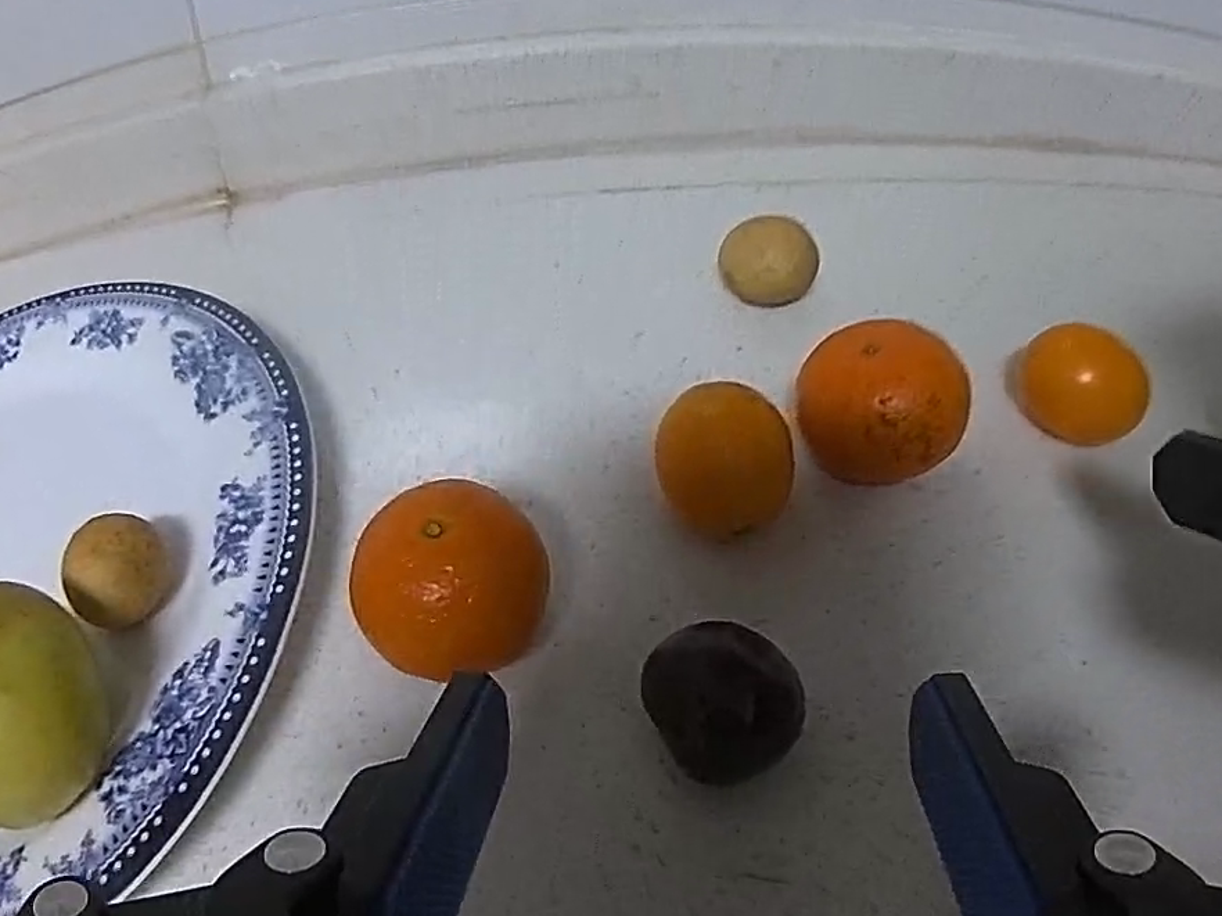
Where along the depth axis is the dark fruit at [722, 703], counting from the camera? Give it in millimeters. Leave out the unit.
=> 144
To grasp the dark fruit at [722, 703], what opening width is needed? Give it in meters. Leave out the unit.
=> 0.027
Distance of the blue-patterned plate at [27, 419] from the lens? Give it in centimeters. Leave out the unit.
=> 19.6
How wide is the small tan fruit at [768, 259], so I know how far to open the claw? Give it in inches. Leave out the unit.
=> 1.1
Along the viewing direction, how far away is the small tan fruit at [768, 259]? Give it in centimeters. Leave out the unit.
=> 23.1
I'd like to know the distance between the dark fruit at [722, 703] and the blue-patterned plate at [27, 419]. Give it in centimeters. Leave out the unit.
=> 22.2
